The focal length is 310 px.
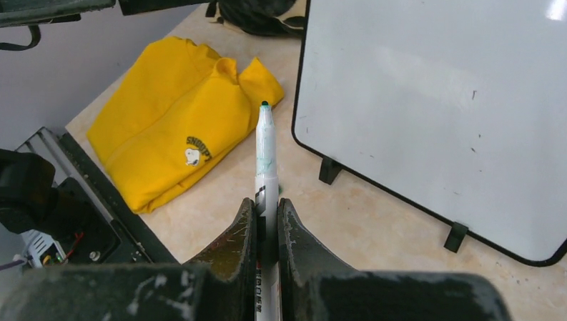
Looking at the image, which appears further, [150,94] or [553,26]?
[150,94]

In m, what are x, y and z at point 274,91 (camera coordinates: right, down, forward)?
(-0.014, -0.105, 0.469)

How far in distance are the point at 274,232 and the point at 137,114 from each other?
49.4 centimetres

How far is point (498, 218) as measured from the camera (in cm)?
27.3

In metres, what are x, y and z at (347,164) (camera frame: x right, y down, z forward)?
(0.076, 0.004, 0.370)

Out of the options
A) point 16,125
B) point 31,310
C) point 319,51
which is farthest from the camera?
point 16,125

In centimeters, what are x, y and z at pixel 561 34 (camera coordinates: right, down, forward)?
(18.7, -8.5, 20.9)

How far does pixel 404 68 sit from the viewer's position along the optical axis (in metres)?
0.29

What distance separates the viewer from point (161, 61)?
1.783 ft

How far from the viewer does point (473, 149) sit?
0.882 feet

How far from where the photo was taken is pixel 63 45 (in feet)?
2.02

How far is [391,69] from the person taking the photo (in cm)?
29.7

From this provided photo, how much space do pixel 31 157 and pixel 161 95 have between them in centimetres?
20.9

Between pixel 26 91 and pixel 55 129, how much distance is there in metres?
0.10

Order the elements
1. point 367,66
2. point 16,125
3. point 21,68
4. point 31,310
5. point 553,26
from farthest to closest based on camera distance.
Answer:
point 16,125, point 21,68, point 367,66, point 553,26, point 31,310

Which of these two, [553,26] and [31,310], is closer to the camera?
[31,310]

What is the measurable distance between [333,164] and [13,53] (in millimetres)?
631

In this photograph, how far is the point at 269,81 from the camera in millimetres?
463

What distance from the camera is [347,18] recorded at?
311 millimetres

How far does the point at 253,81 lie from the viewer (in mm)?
465

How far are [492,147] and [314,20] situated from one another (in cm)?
21.5

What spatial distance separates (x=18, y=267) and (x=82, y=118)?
1.015ft

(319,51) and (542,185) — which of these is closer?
(542,185)
